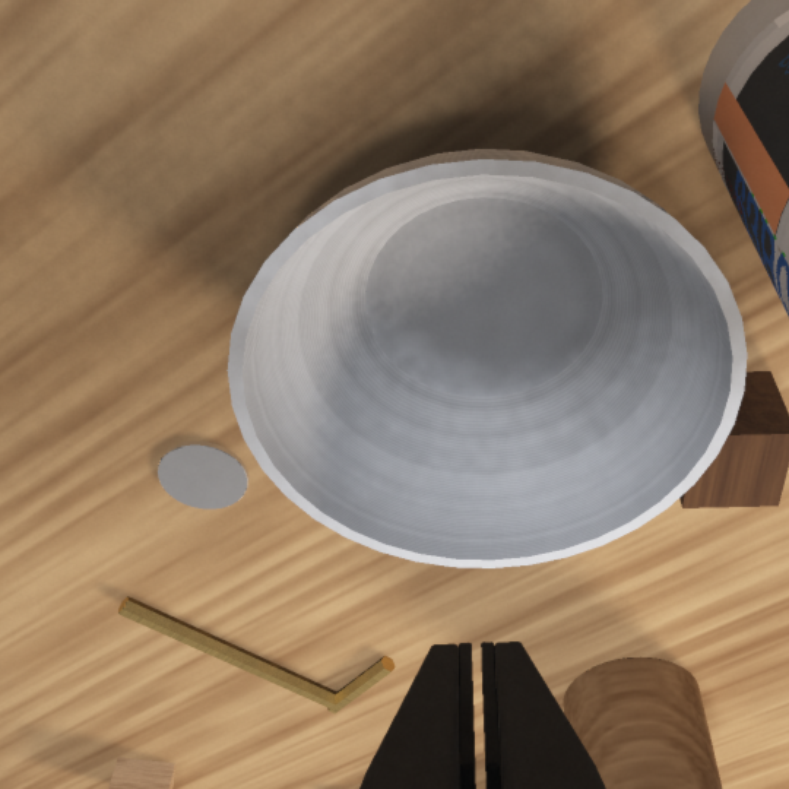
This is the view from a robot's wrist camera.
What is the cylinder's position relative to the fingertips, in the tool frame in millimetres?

57 millimetres right, then 162 millimetres down, then 129 millimetres forward.

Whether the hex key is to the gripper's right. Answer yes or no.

No.

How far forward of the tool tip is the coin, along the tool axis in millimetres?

140 millimetres.

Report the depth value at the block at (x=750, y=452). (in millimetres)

235 millimetres.

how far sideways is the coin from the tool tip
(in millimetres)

74 millimetres left.

